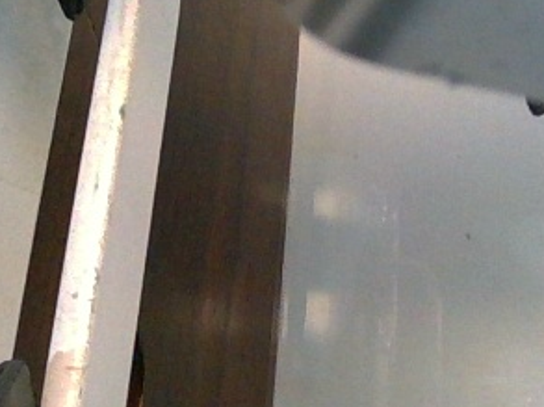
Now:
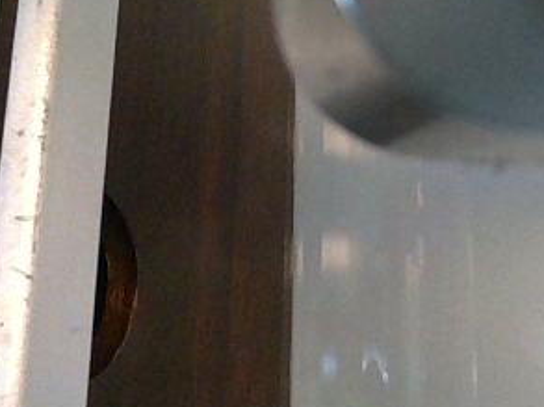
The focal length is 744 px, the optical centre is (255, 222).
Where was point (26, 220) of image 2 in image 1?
[75, 370]
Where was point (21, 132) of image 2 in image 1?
[75, 295]
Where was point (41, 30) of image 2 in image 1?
[96, 210]
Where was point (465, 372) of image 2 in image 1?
out of view
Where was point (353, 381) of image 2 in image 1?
out of view
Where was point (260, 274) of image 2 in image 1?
[249, 373]
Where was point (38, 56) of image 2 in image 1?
[93, 232]
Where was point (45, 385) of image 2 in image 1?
out of view
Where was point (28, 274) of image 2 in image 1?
out of view
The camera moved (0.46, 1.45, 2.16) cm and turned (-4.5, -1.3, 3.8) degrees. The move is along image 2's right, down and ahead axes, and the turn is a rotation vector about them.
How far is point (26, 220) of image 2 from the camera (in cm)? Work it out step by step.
Same point in image 1: (75, 370)
Lens distortion: small
With the camera's turn undone = (75, 370) rotated by (4.5, 1.3, -3.8) degrees = (103, 320)
Disparity in y = 320 - 220 = 100 px
Pixels from centre = 320 - 222 = 98 px
Depth = (focal length · move down - pixels from centre · move ahead) / disparity = (744 · 1.45 - 98 · 2.16) / 100 = (1078.8 - 211.68) / 100 = 867.12 / 100 = 8.7 cm
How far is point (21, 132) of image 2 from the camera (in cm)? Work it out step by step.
Same point in image 1: (75, 295)
Lens distortion: small
With the camera's turn undone = (75, 295) rotated by (4.5, 1.3, -3.8) degrees = (97, 247)
Disparity in y = 247 - 132 = 115 px
Pixels from centre = 247 - 222 = 25 px
Depth = (focal length · move down - pixels from centre · move ahead) / disparity = (744 · 1.45 - 25 · 2.16) / 115 = (1078.8 - 54) / 115 = 1024.8 / 115 = 8.9 cm
